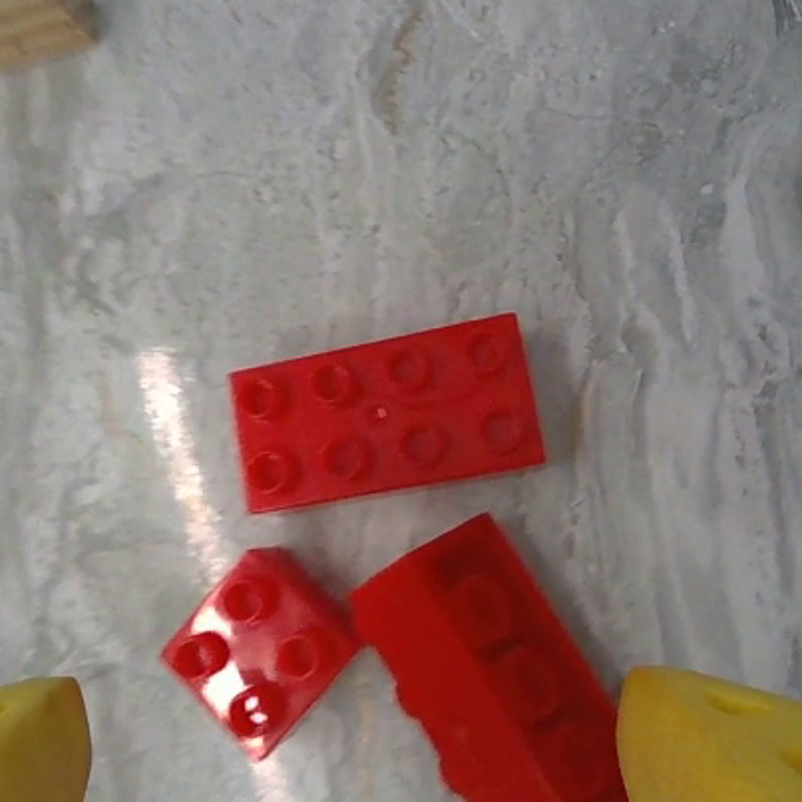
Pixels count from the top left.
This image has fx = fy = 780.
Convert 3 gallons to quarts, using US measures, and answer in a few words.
12 quarts
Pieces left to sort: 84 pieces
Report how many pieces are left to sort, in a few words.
84 pieces
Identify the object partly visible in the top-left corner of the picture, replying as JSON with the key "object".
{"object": "piece of wood"}
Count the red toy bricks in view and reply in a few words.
Three red bricks
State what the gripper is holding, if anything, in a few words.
Nothing
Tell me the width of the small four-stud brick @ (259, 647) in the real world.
~0.031 m
